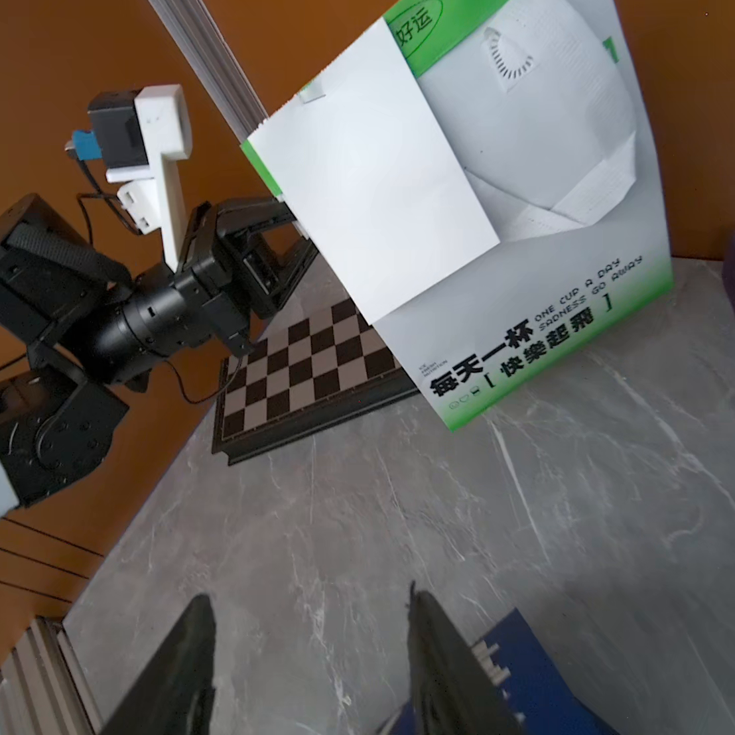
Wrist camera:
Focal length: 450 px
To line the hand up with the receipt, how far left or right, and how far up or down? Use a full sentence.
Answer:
The planar move that aligns the end effector with the receipt is 0.031m to the right and 0.061m up.
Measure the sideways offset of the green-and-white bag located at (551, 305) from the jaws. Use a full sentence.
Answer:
Compared with the fingertips, the green-and-white bag sits off to the side by 0.160m to the right.
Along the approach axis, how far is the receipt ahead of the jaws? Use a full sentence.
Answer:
The forward distance from the fingertips along the gripper's axis to the receipt is 0.209m.
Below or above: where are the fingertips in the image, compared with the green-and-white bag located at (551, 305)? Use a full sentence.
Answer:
In the image, the fingertips are below the green-and-white bag located at (551, 305).
